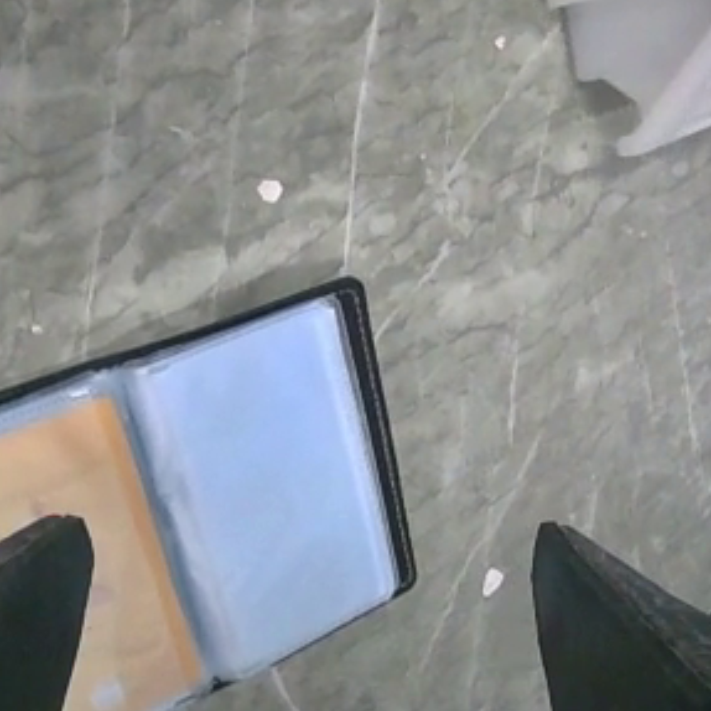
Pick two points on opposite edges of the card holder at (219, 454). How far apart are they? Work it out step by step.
Actual span ~ 9.6 cm
Edges: (64, 373), (180, 702)
Apparent span = sqrt((180 - 64)**2 + (702 - 373)**2) = 349 px
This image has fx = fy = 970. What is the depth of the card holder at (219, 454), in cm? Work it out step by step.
Distance from the camera = focal length * actual span / apparent span = 970 * 9.6 / 349 = 26.7 cm
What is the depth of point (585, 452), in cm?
36.3
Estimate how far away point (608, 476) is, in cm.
37.2
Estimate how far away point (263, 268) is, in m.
0.274
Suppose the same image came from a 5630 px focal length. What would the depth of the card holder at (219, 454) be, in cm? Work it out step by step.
Distance from the camera = focal length * actual span / apparent span = 5630 * 9.6 / 349 = 154.9 cm
